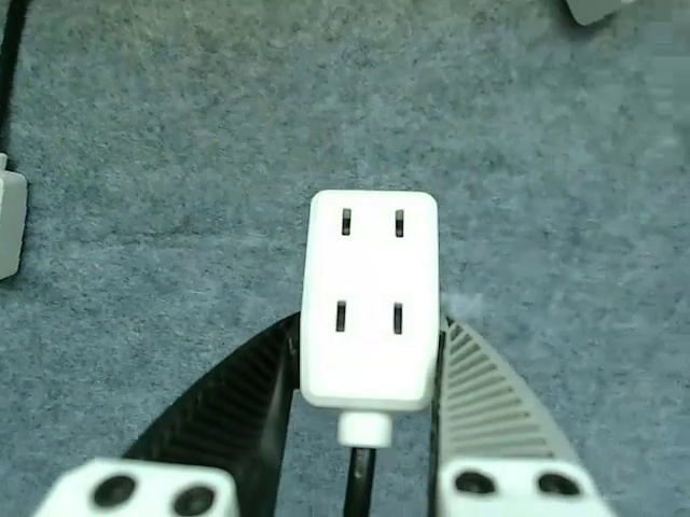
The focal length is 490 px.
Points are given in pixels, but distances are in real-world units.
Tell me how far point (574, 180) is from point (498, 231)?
0.121 feet

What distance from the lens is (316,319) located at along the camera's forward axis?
0.111m

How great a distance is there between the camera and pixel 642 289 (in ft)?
0.722

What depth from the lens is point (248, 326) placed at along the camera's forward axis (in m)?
0.234

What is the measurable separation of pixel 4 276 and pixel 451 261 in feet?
0.677

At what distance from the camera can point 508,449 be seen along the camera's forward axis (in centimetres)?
8.1

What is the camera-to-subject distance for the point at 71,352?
0.242 metres

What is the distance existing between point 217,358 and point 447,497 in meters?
0.186

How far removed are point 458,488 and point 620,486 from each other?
231 mm

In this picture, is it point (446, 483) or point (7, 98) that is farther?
point (7, 98)

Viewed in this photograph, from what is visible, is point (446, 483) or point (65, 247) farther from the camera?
point (65, 247)

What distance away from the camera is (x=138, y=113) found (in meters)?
0.209

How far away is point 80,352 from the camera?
0.794ft

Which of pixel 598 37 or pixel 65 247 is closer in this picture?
pixel 598 37

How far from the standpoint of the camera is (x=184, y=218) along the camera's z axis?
220 mm

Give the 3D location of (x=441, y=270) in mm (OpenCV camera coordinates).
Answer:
(44, 6, 222)

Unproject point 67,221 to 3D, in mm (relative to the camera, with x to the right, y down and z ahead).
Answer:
(-127, -17, 223)
